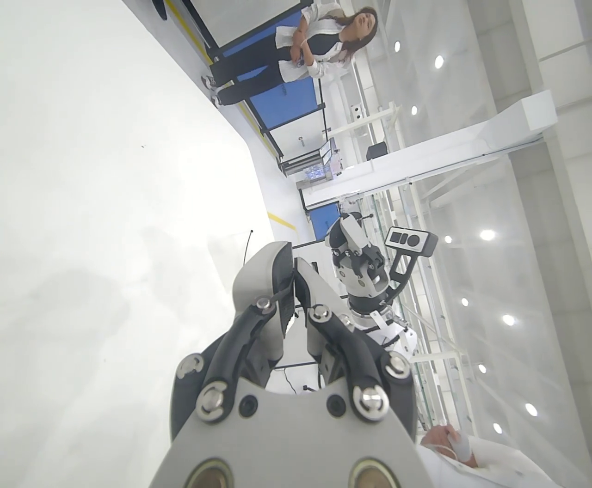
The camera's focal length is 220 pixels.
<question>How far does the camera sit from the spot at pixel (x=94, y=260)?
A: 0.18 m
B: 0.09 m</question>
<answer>A</answer>
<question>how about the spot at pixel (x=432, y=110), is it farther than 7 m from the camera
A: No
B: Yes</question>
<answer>A</answer>
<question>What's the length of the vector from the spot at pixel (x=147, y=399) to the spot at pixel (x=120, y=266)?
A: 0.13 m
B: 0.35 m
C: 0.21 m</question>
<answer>A</answer>
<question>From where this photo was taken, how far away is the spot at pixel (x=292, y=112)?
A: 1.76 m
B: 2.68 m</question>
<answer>B</answer>
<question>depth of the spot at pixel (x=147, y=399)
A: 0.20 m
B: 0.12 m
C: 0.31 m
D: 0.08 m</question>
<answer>A</answer>
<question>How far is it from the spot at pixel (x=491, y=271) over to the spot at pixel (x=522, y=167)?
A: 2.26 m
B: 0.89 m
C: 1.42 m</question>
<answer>C</answer>
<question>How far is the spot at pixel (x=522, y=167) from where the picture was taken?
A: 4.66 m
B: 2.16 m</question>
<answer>B</answer>
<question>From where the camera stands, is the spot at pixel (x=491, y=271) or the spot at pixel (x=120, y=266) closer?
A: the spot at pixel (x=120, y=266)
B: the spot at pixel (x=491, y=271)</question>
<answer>A</answer>
